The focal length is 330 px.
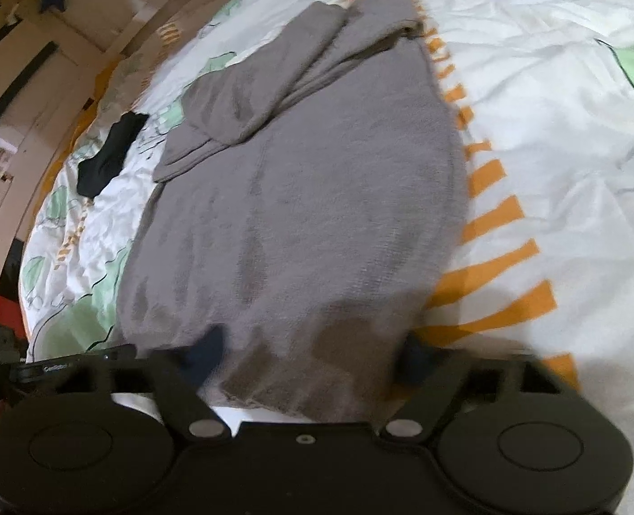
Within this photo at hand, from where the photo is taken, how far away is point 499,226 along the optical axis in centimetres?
15.3

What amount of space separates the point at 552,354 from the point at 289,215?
0.646 ft

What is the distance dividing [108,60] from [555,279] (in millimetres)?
1833

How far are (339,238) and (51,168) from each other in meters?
1.356

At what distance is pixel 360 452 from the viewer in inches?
2.05

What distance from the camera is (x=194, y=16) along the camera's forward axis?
0.988 m

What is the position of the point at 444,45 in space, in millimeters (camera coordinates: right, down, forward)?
(110, -179, 228)

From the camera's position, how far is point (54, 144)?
1.008 meters

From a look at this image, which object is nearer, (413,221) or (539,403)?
(539,403)

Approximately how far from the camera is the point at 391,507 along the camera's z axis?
3.9 cm

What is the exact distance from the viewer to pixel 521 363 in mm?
79

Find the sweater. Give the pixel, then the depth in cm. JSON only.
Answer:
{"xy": [312, 211], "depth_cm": 23.6}

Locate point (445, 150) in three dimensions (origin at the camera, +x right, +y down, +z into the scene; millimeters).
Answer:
(79, -66, 188)

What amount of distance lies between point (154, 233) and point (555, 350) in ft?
1.370

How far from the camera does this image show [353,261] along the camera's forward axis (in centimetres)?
19.6

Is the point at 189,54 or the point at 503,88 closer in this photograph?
the point at 503,88

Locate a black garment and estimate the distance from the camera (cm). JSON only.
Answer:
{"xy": [111, 152], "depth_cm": 67.8}

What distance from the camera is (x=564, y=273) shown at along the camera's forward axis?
12.1 centimetres

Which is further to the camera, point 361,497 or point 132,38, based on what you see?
point 132,38
